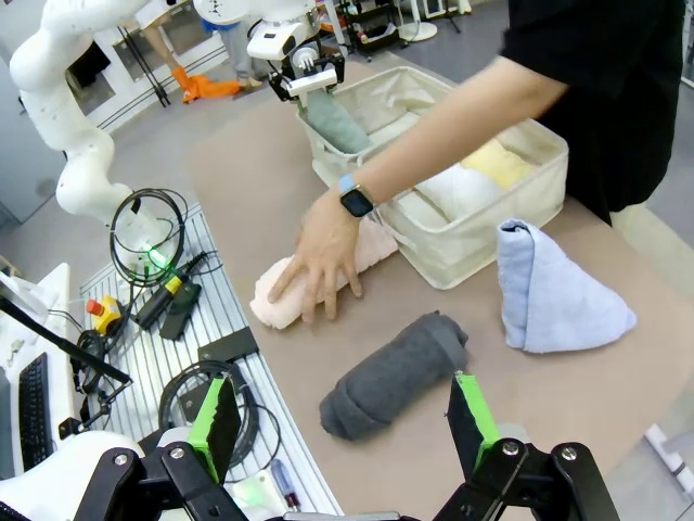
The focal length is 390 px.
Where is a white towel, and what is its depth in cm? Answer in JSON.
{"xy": [376, 244], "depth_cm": 61.8}
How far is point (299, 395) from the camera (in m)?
0.550
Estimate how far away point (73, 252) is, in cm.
260.8
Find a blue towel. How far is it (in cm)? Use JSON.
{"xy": [557, 309], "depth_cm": 42.9}
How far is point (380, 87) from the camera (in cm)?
79.1
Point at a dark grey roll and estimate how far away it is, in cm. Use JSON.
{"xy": [370, 396], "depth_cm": 45.0}
